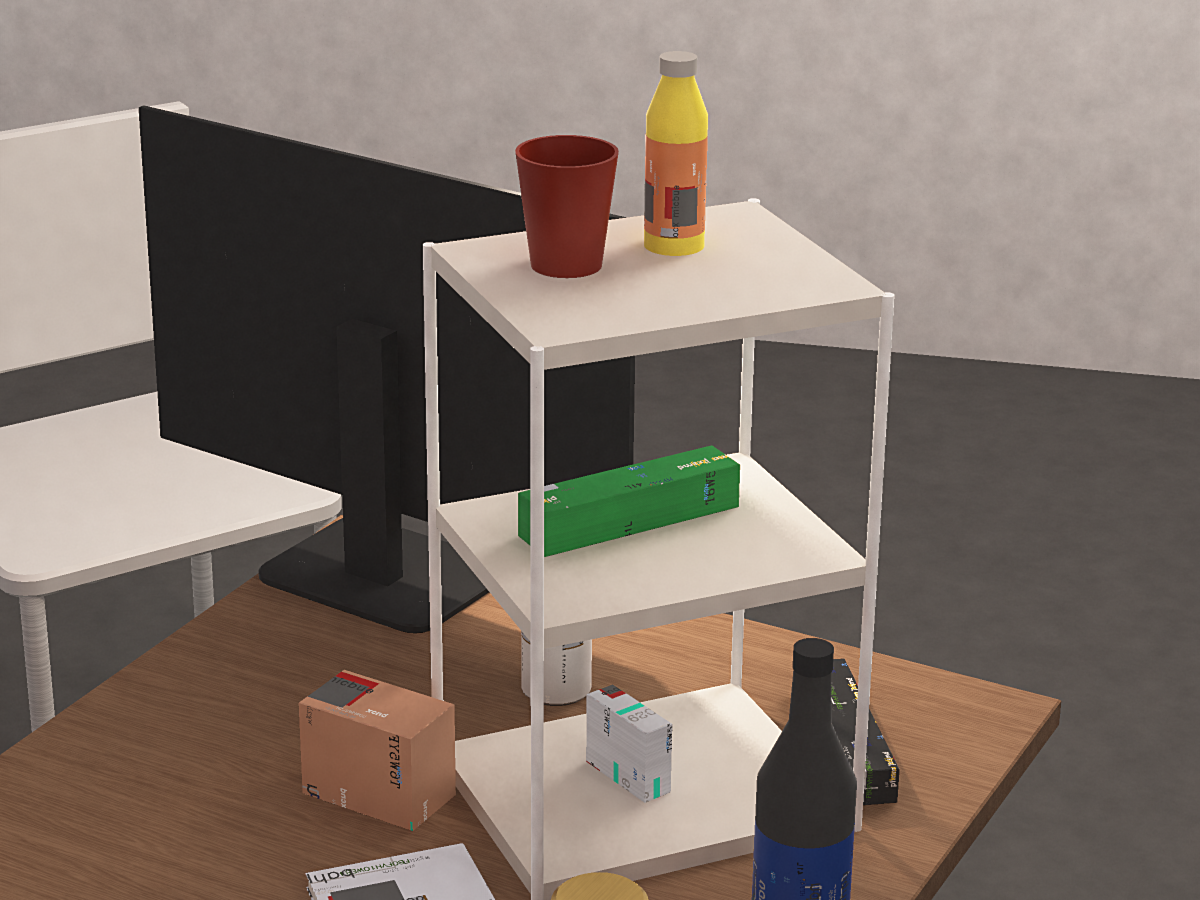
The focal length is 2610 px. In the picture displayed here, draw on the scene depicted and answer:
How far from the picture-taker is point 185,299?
269.0 centimetres

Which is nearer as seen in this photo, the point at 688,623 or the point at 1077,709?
the point at 688,623

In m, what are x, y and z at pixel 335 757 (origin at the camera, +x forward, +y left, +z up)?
(2.263, 0.229, -0.266)

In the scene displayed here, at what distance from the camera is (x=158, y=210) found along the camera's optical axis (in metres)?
2.667

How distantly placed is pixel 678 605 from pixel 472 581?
23.18 inches

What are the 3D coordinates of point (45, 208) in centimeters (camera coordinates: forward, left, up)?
(326.2, 69.3, 30.2)

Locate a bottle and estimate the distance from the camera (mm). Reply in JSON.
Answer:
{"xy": [806, 794], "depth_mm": 1946}

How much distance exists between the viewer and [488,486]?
2546 millimetres

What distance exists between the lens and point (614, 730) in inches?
89.29

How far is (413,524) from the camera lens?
4143mm

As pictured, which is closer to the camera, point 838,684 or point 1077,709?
point 838,684

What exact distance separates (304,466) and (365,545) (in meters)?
0.114

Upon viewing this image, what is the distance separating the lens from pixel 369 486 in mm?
2599

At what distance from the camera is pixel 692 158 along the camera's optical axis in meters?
2.093

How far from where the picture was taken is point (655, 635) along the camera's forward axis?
8.425ft

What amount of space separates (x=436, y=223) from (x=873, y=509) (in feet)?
1.878

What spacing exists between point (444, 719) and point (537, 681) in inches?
8.56

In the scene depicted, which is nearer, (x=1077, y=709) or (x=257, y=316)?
(x=257, y=316)
